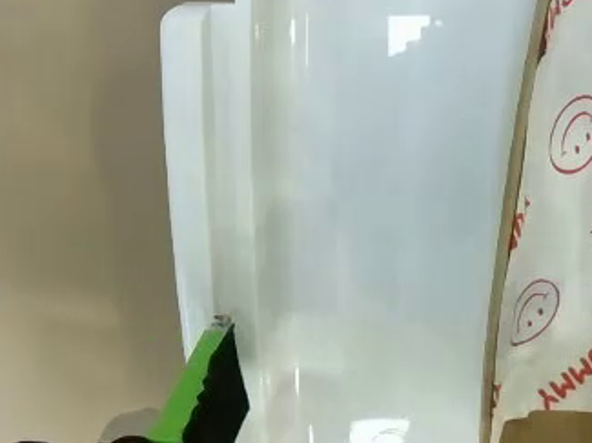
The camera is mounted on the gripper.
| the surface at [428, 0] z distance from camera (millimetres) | 136 |
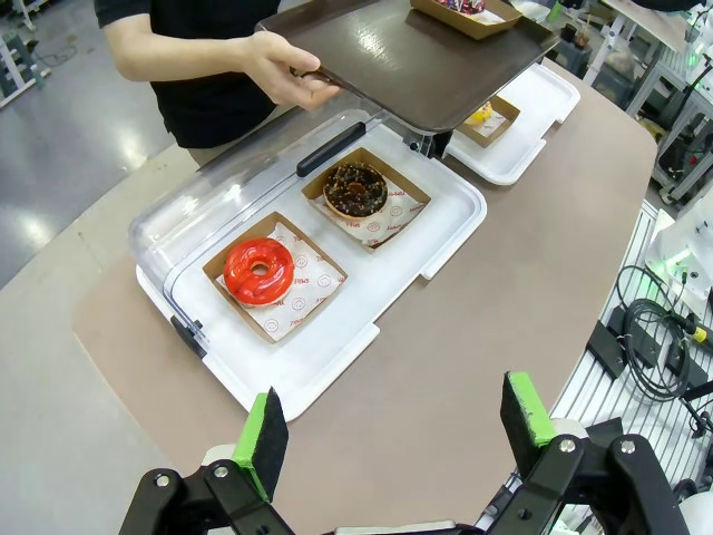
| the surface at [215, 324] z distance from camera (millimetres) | 491 |
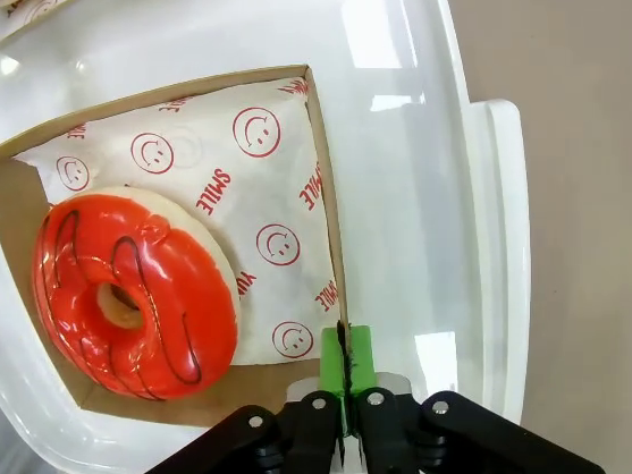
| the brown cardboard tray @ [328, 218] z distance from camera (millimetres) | 147 |
